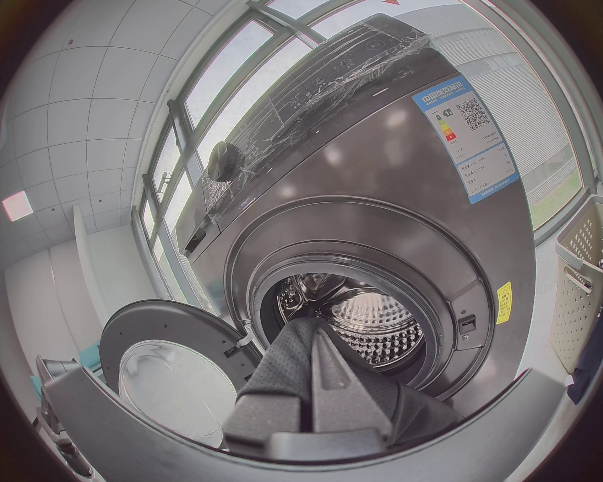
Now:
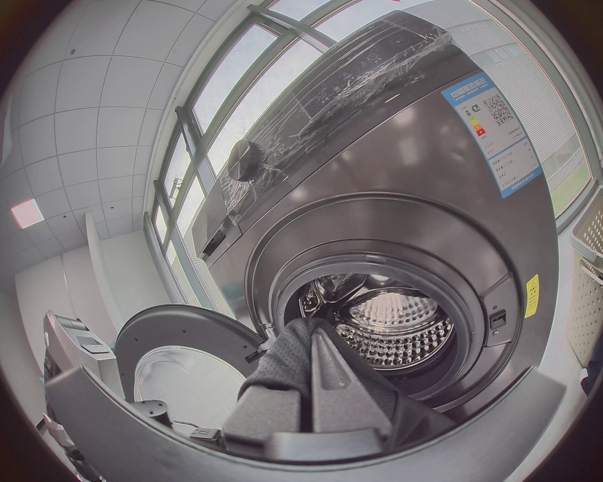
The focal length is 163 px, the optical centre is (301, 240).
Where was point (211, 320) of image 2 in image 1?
[191, 315]
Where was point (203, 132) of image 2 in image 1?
[193, 126]
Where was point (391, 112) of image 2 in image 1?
[359, 118]
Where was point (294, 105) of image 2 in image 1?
[270, 109]
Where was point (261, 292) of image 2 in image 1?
[241, 290]
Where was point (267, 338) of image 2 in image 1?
[245, 334]
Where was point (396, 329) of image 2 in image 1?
[376, 329]
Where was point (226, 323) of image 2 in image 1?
[206, 318]
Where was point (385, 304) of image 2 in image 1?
[366, 304]
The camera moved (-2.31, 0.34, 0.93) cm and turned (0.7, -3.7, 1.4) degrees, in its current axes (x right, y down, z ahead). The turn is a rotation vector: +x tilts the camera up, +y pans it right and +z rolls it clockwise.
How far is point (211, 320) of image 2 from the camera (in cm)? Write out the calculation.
In image 1: (191, 315)
Lens distortion: too large to triangulate
Depth ≈ 28.1 cm
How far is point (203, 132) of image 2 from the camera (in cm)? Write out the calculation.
In image 1: (193, 126)
Lens distortion: too large to triangulate
Depth ≈ 142.4 cm
